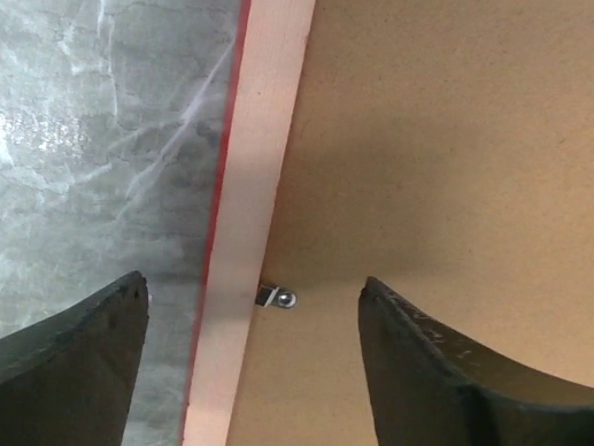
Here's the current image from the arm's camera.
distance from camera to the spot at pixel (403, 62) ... 0.137 m.
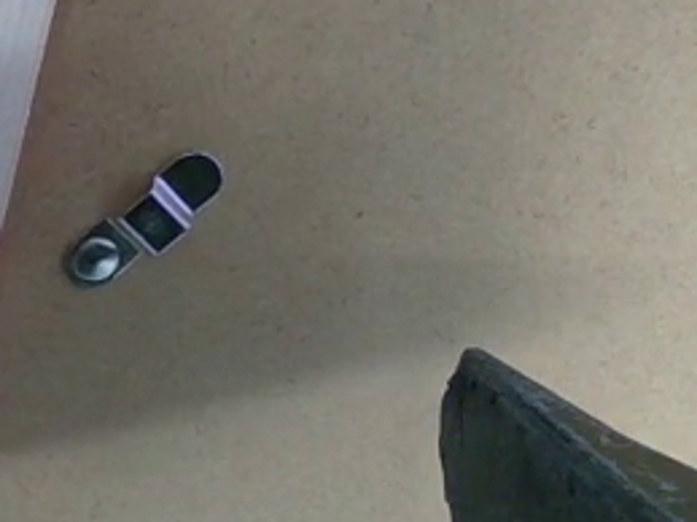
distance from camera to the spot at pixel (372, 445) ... 0.191 m.
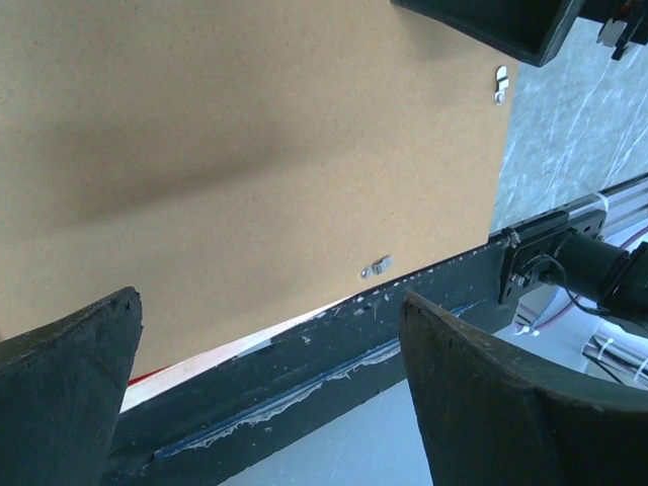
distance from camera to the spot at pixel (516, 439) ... 0.075 m.
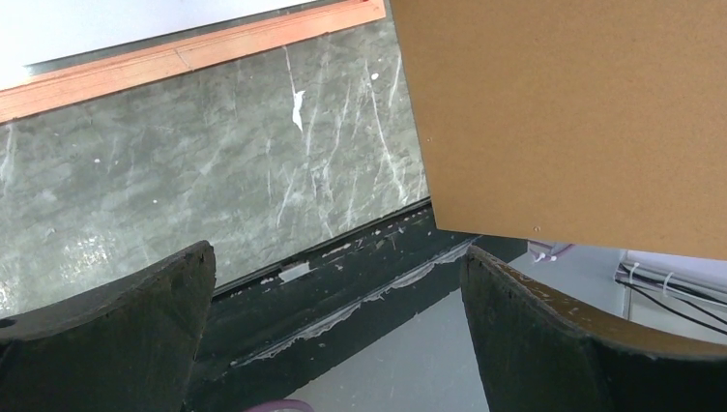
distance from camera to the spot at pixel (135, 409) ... 0.094 m.
